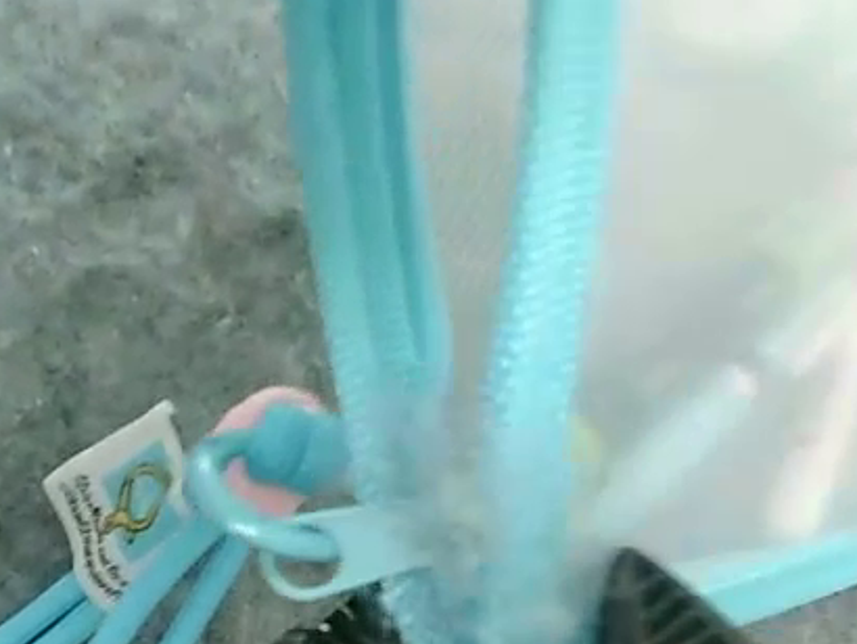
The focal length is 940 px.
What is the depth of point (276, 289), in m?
0.19
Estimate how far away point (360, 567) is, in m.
0.11
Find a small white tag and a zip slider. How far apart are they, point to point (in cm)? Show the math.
Small white tag: pixel (118, 496), depth ≈ 18.0 cm
Zip slider: pixel (368, 534), depth ≈ 11.0 cm
Offset across the image ≈ 6.1 cm
Depth offset = 18.0 - 11.0 = 7.0 cm
Distance = √(offset across the image² + depth offset²) = √(6.1² + 7.0²) = 9.3 cm
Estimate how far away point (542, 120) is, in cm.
10.6
